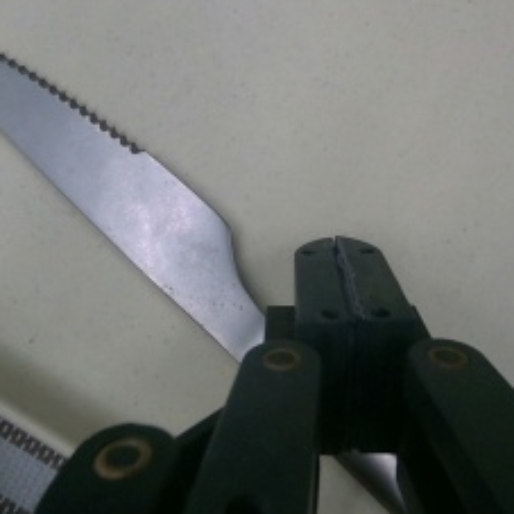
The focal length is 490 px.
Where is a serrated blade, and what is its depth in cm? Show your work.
Pixel: (98, 177)
Edges: (60, 189), (114, 131)
Span in pixels = √((114 − 60)² + (189 − 131)²) = 79 px
Real span ≈ 1.9 cm
Depth = focal length × real span / span in pixels = 490 × 1.9 / 79 = 11.8 cm
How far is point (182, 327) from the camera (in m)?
0.113
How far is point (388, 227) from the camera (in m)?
0.116
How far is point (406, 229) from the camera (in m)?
0.116
